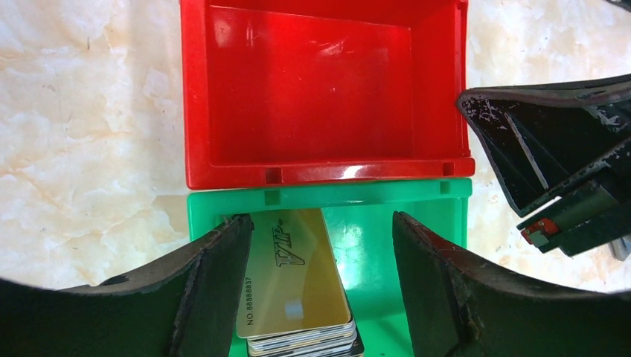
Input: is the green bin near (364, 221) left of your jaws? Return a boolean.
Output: False
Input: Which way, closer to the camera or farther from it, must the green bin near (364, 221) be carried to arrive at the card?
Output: closer
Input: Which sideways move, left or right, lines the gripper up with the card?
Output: left
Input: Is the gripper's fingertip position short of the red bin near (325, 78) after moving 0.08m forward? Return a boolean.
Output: True
